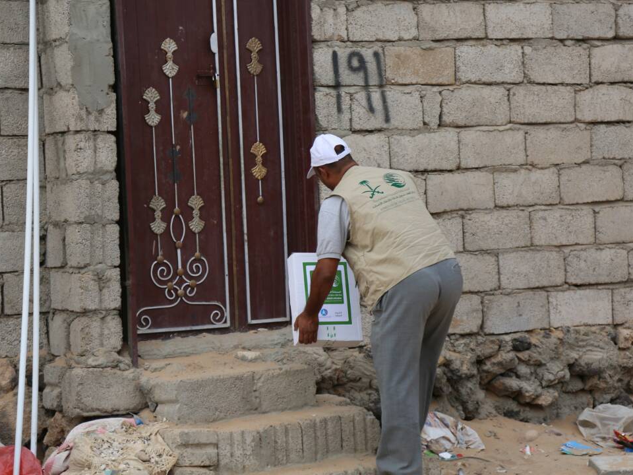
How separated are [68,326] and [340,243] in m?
2.37

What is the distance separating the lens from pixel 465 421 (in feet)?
40.0

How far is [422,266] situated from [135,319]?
2.33 metres

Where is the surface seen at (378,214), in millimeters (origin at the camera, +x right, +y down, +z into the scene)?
(310, -114, 8995)

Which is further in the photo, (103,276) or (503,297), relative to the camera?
(503,297)

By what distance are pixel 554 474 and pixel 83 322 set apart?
2.96 meters

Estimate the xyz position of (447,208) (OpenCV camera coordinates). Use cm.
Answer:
(89, -19, 1211)

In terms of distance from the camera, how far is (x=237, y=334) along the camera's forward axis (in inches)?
455

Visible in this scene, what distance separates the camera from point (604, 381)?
12.6 metres

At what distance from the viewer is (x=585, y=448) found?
38.2ft

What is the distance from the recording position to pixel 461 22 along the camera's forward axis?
12171mm

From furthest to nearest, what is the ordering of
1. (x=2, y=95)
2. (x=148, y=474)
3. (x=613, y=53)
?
1. (x=613, y=53)
2. (x=2, y=95)
3. (x=148, y=474)

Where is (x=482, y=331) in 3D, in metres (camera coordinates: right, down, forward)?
(1.14, 0.64, 12.28)

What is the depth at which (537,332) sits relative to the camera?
41.0 ft

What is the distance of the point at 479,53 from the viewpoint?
1225 centimetres

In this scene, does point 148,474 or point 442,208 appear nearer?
point 148,474

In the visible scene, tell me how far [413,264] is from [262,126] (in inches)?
123

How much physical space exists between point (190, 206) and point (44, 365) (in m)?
1.40

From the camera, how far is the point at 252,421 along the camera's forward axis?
10123 millimetres

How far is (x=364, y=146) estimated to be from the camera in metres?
11.8

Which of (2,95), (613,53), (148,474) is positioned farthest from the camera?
(613,53)

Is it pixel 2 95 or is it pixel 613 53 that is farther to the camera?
pixel 613 53

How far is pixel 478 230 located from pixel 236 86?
1968mm
